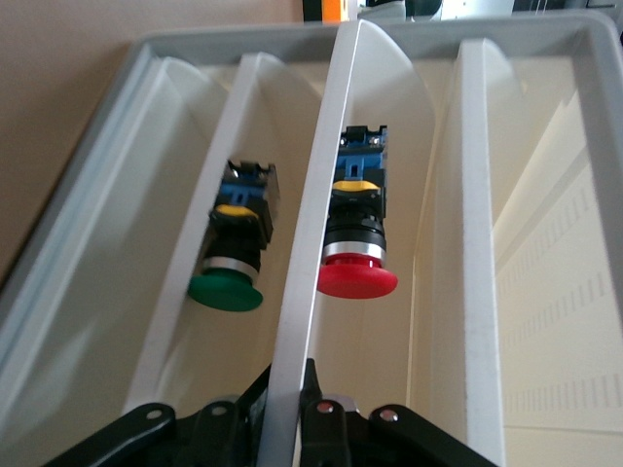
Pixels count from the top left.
The actual distance between pixel x=395, y=205 and the white divider at x=311, y=293 is close to 0.183 metres.
The camera depth at pixel x=475, y=279 is 0.152 metres.
In this image, the depth of pixel x=421, y=42 is roughly 0.217 metres.
Going straight from pixel x=461, y=341 to pixel x=601, y=272 covers 0.092 metres.
The white divider at x=311, y=293 lies at roughly 0.147 metres from the camera.
Relative to the camera, pixel x=395, y=205 sits at a depth of 0.310 metres.
The z-distance from the camera to pixel x=78, y=398 is 0.201 metres.
Of pixel x=184, y=413 and pixel x=461, y=341, the one farther from the camera is pixel x=184, y=413.
